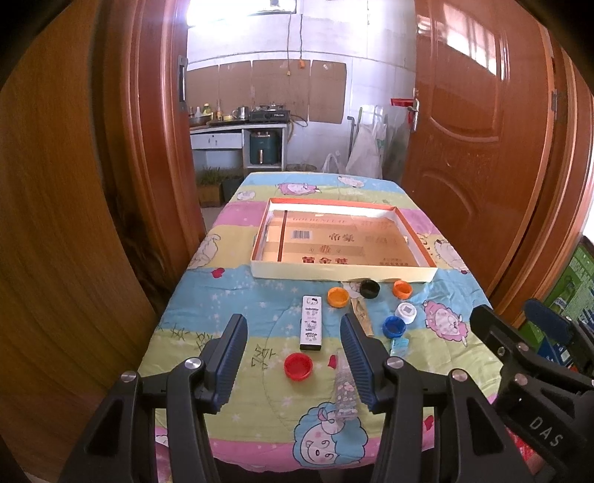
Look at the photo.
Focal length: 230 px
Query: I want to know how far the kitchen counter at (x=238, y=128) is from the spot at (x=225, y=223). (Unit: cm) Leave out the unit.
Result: 143.1
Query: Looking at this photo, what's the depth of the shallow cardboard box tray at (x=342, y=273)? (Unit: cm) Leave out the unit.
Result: 33.4
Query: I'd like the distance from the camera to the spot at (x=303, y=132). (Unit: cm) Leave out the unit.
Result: 193.9
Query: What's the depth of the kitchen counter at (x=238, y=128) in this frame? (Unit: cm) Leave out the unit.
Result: 151.1
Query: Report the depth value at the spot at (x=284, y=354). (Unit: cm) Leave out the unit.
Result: 24.7
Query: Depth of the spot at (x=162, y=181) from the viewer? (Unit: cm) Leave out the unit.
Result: 27.9
